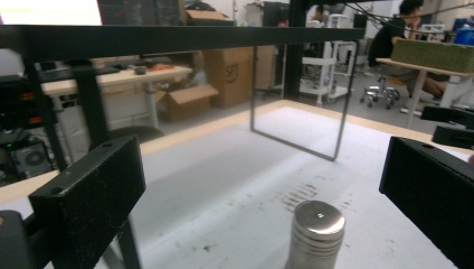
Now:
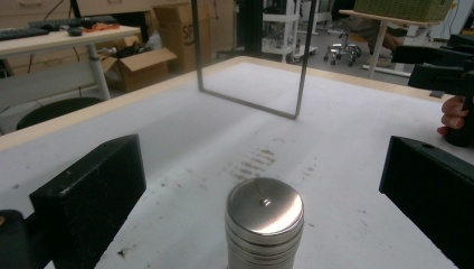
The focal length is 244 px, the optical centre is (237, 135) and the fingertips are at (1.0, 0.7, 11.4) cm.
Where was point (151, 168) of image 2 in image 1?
[218, 191]
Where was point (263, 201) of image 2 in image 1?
[318, 214]
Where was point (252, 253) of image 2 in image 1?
[311, 246]
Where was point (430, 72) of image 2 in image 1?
[450, 132]
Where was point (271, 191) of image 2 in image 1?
[322, 209]
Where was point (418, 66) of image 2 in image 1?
[439, 126]
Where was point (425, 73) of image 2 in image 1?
[445, 133]
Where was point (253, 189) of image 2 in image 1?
[310, 207]
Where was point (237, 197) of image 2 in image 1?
[301, 210]
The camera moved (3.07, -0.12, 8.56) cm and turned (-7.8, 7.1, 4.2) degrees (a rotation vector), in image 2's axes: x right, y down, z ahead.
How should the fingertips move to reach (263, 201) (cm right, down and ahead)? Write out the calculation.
In image 1: (318, 214)
Lens distortion: small
Corrected for the turn = (318, 214) rotated by (7.8, -7.1, -4.2) degrees = (288, 172)
Shift in y = 172 − 201 = -29 px
Pixels from centre = 172 − 135 = 37 px
Depth = (focal length × move down − pixels from centre × move ahead) ÷ shift = (244 × (-0.12) − 37 × 8.56) ÷ (-29) = (-29.28 − 316.72) ÷ (-29) = -346 ÷ (-29) = 11.9 cm
Right of the camera = (x − centre x) × depth ÷ focal length = (263 − 237) × 11.9 ÷ 244 = 1.3 cm
Down from the camera = (y − centre y) × depth ÷ focal length = (201 − 135) × 11.9 ÷ 244 = 3.2 cm
Offset = (right, down, depth) − fingertips = (1.3, 3.2, 11.9) − (1.0, 0.7, 11.4) = (0.3, 2.5, 0.5) cm
If I closed now, would that point be between the fingertips? no
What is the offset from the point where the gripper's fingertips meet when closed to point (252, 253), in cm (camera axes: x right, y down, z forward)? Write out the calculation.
In image 1: (311, 246)
Lens distortion: small
Corrected for the turn = (311, 246) rotated by (7.8, -7.1, -4.2) degrees = (282, 201)
Shift in y = 201 − 253 = -52 px
Pixels from centre = 201 − 135 = 66 px
Depth = (focal length × move down − pixels from centre × move ahead) ÷ shift = (244 × (-0.12) − 66 × 8.56) ÷ (-52) = (-29.28 − 564.96) ÷ (-52) = -594.24 ÷ (-52) = 11.4 cm
Right of the camera = (x − centre x) × depth ÷ focal length = (252 − 237) × 11.4 ÷ 244 = 0.7 cm
Down from the camera = (y − centre y) × depth ÷ focal length = (253 − 135) × 11.4 ÷ 244 = 5.5 cm
Offset = (right, down, depth) − fingertips = (0.7, 5.5, 11.4) − (1.0, 0.7, 11.4) = (-0.3, 4.8, 0.0) cm
If I closed now, would that point be between the fingertips? no
